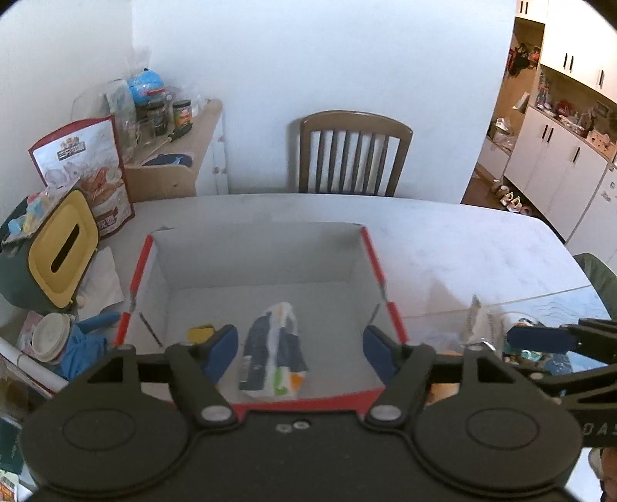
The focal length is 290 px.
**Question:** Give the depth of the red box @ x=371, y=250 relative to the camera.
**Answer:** approximately 333 millimeters

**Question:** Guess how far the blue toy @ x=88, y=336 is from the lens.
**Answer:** approximately 295 millimeters

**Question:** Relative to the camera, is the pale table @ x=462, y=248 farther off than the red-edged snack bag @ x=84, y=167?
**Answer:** yes

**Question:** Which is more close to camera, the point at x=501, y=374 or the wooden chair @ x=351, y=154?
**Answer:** the point at x=501, y=374

